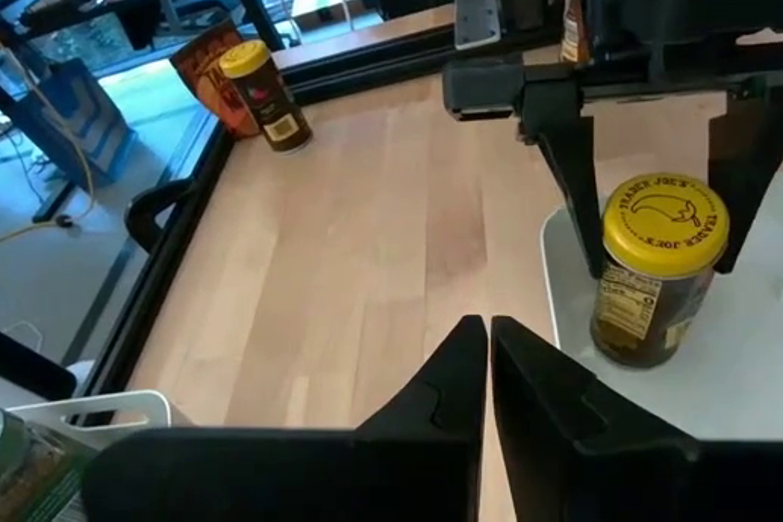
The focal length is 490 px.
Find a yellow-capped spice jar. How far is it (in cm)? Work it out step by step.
Location: (664, 217)
Endpoints: (607, 265), (712, 276)
Apparent span = sqrt((712 - 607)^2 + (276 - 265)^2) = 106 px
Real span: about 4.2 cm
Distance from the camera = focal length * real span / apparent span = 490 * 4.2 / 106 = 19.4 cm
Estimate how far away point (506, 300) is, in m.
0.337
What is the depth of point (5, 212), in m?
2.565
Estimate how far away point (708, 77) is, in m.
0.195
